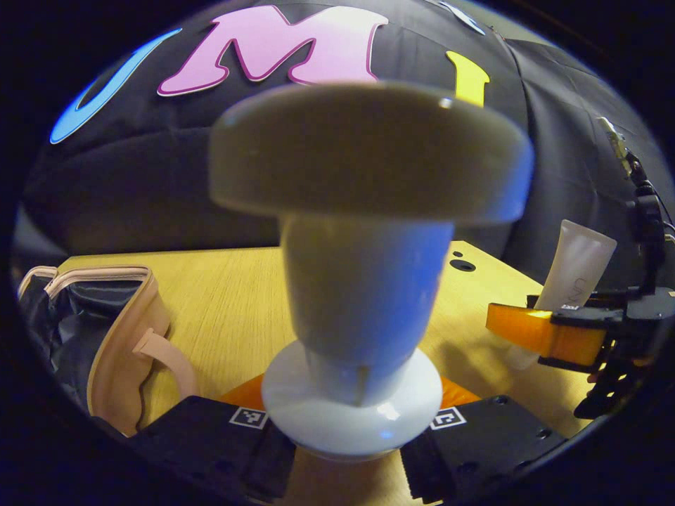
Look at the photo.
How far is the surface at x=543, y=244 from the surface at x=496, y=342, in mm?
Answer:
A straight line from the surface at x=543, y=244 to the surface at x=496, y=342 would be 572 millimetres long.
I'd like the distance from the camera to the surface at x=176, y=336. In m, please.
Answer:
Measured from the camera, the surface at x=176, y=336 is 0.194 metres away.
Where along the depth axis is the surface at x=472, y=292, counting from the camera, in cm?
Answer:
Measured from the camera, the surface at x=472, y=292 is 33.1 centimetres away.
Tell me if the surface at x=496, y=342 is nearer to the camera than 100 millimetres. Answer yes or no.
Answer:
No.
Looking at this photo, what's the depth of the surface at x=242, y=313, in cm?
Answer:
From the viewpoint of this photo, the surface at x=242, y=313 is 25.7 centimetres away.
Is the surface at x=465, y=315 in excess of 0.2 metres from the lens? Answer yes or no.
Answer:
Yes.
